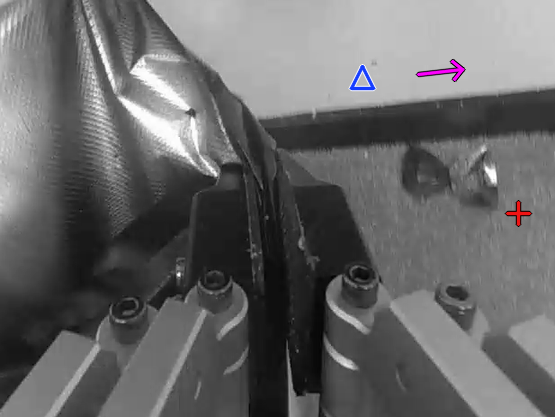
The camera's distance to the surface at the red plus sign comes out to 19.8 inches.
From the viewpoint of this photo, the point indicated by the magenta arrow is 19.1 inches away.
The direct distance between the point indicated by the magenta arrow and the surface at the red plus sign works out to 5.2 inches.
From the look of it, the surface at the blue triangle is 19.9 inches from the camera.
